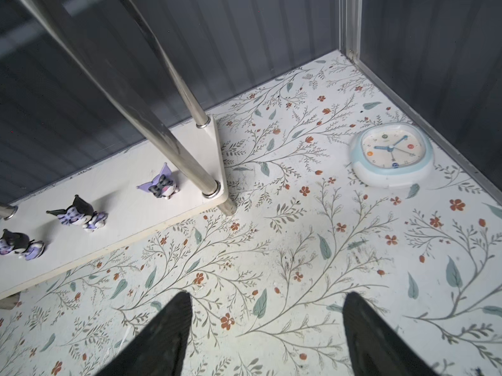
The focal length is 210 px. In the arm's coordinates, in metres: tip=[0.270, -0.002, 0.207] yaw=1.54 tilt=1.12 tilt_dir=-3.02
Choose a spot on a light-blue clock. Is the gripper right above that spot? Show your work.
Light-blue clock: at (392, 158)
Spot straight below the gripper: (314, 329)
Offset right in the image ≈ 0.137 m
Offset up in the image ≈ 0.185 m
Image right, in the arm's axes = (cos(yaw), sin(yaw)) = (cos(1.54), sin(1.54)) = (0.031, 1.000)
Image up, in the arm's axes = (-sin(yaw), cos(yaw)) = (-1.000, 0.031)
Move = offset right · image right + offset up · image up = 0.137 · (0.031, 1.000) + 0.185 · (-1.000, 0.031) = (-0.181, 0.143) m
Target = tip + move = (0.270, -0.002) + (-0.181, 0.143) = (0.089, 0.141) m
Length of the move = √((-0.181)² + 0.143²) = 0.231 m
Lined up (within 0.02 m)? 0.231 ≥ 0.02, so no
